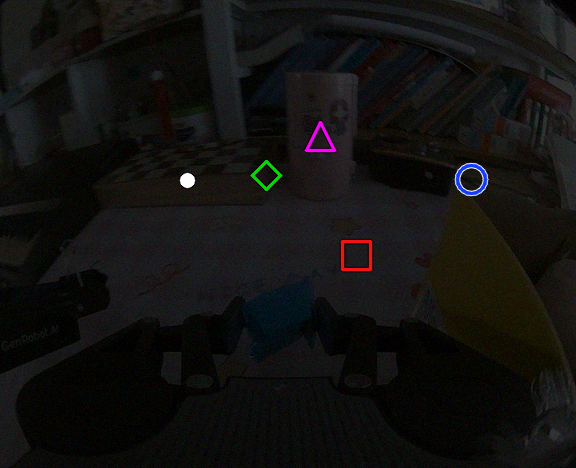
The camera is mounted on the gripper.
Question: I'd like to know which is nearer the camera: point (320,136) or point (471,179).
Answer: point (320,136)

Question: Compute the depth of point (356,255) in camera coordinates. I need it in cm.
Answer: 26.1

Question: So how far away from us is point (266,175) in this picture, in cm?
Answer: 34.9

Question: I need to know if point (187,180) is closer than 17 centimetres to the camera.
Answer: Nope.

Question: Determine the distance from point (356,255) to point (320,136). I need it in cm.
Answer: 14.2

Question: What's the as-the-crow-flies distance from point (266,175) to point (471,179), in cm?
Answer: 36.0

